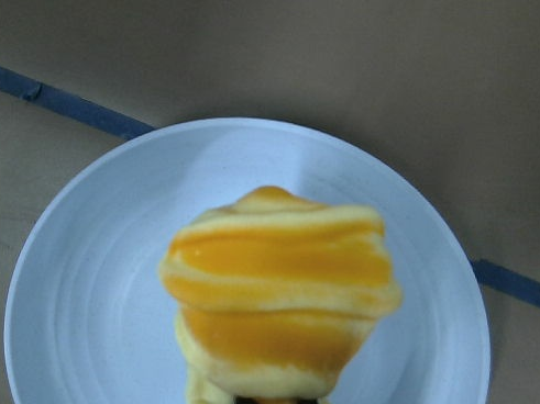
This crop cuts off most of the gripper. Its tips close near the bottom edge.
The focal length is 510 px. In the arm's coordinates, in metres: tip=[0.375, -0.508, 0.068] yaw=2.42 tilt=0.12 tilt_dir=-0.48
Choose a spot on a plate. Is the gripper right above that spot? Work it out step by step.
Plate: at (96, 367)
Going straight down, the gripper lands at: (270, 398)
Offset right in the image ~ -0.084 m
Offset up in the image ~ -0.022 m (measured in the arm's xy plane; from this camera angle, the point appears above the landing spot)
Image right, in the arm's axes = (cos(yaw), sin(yaw)) = (cos(2.42), sin(2.42)) = (-0.751, 0.661)
Image up, in the arm's axes = (-sin(yaw), cos(yaw)) = (-0.661, -0.751)
Move = offset right * image right + offset up * image up = -0.084 * (-0.751, 0.661) + (-0.022) * (-0.661, -0.751) = (0.078, -0.039) m
Target = tip + move = (0.375, -0.508) + (0.078, -0.039) = (0.453, -0.547) m
Distance to move = sqrt(0.078**2 + (-0.039)**2) = 0.087 m
Lined up (within 0.02 m)? 0.087 >= 0.02, so no
